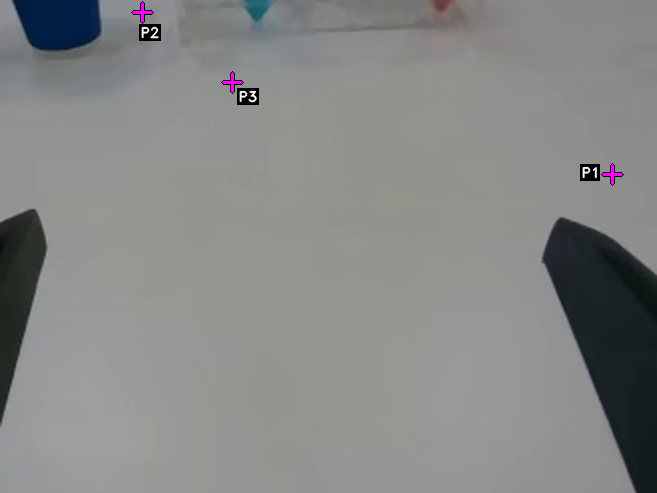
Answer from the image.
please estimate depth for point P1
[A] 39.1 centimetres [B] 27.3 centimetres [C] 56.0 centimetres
[A] 39.1 centimetres

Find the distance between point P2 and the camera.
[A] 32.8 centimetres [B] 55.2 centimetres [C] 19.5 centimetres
[B] 55.2 centimetres

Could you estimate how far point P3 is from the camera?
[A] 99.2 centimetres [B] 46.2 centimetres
[B] 46.2 centimetres

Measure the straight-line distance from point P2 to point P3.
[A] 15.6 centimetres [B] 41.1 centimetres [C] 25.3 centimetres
[A] 15.6 centimetres

